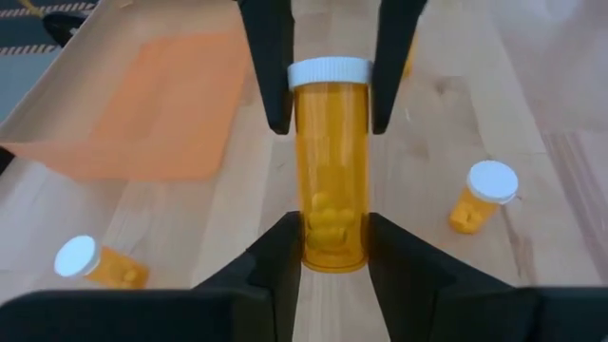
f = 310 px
**Towing the white cap at (492,183) and the bottle at (328,79) away from the lens together, is the white cap at (492,183) the trailing one?**
no

**If a finger tracing straight across the picture must touch the white cap at (492,183) before the bottle at (328,79), does it start from the left or right?**
right

**Moving straight at a fixed speed, which of the white cap at (492,183) or the bottle at (328,79) would take the camera more seconds to touch?**
the white cap

**Once the image is turned upside down by a half-turn rotation, is the white cap at (492,183) on the right or left of the bottle at (328,79)?**
left

